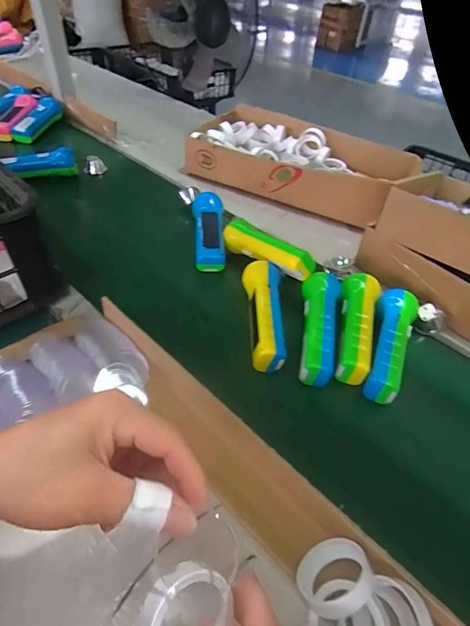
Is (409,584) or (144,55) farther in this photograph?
(144,55)

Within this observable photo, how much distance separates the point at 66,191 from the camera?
757 mm

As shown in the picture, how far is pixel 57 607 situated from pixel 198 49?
126.4 cm

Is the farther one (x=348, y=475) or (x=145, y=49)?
(x=145, y=49)

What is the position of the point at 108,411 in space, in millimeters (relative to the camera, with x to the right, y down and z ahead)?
(-64, 50, 193)

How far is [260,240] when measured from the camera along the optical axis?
550 millimetres

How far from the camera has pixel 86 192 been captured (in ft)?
2.531

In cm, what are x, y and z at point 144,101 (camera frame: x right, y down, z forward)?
(-25.8, -60.5, 109.7)

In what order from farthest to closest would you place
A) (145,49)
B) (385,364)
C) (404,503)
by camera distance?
(145,49) → (404,503) → (385,364)

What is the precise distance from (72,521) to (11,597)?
0.610ft

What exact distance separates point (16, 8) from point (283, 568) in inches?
90.14

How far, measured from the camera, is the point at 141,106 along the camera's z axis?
1087mm

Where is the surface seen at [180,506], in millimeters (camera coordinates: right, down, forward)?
(-28, 99, 197)

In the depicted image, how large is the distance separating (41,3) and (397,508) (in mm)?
1283

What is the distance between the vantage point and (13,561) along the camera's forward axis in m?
0.307

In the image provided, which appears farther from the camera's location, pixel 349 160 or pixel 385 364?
pixel 349 160

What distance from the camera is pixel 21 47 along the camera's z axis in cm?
123.2

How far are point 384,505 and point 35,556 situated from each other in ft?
1.282

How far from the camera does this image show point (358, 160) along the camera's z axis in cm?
80.0

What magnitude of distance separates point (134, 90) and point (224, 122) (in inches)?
18.69

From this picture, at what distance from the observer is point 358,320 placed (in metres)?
0.469

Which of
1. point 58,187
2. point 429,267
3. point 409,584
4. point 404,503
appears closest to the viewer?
point 409,584

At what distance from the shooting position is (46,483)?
180 mm
